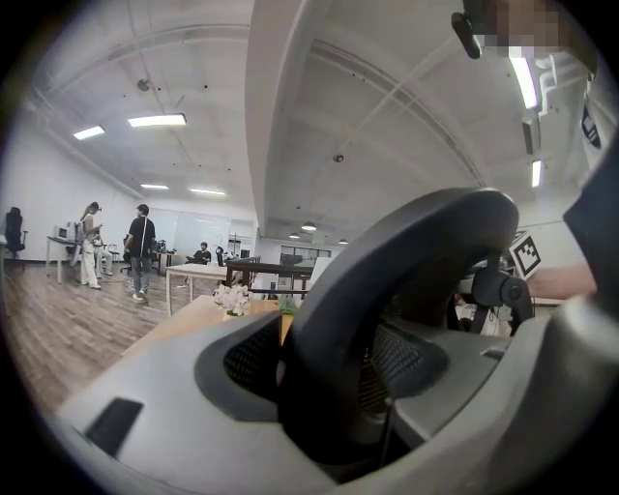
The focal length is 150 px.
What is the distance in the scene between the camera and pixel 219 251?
9.035 ft

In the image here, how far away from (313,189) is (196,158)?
142.04 inches

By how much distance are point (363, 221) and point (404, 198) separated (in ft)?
8.338

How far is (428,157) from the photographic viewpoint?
94.53 inches

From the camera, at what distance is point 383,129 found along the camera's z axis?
205.0cm

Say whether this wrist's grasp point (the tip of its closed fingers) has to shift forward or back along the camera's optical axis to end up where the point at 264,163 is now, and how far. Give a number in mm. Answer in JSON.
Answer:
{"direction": "forward", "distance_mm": 1398}

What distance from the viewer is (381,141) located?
2347mm

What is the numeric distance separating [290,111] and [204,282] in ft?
11.233

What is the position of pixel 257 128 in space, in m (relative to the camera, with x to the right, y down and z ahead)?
(-0.498, -0.987, 0.986)

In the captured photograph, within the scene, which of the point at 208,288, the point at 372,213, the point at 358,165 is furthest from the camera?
the point at 372,213

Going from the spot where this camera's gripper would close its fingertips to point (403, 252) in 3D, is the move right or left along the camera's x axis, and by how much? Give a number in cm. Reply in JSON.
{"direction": "right", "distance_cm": 4.0}

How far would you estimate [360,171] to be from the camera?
11.130 ft

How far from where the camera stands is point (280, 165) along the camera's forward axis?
3403mm

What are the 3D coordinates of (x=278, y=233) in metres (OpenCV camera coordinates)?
(-1.844, -0.540, 6.801)

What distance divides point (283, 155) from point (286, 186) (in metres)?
1.420

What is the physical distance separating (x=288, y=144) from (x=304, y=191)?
204.0cm

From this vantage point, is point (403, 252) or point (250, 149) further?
point (250, 149)

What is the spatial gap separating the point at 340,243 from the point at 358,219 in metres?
1.467

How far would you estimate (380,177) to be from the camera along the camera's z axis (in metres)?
3.494

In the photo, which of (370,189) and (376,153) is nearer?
(376,153)

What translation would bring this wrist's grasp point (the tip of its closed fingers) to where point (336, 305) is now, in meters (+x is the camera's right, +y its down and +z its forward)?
(0.003, -0.018, -0.029)

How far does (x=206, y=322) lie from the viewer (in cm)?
54.0

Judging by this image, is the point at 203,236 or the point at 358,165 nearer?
the point at 358,165

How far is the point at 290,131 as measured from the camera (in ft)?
7.676

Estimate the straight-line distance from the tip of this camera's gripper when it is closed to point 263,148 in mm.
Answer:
1627

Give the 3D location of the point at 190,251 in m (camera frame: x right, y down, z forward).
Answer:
(-4.025, 0.227, 3.775)

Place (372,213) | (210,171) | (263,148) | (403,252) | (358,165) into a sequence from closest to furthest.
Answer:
(403,252) < (263,148) < (358,165) < (210,171) < (372,213)
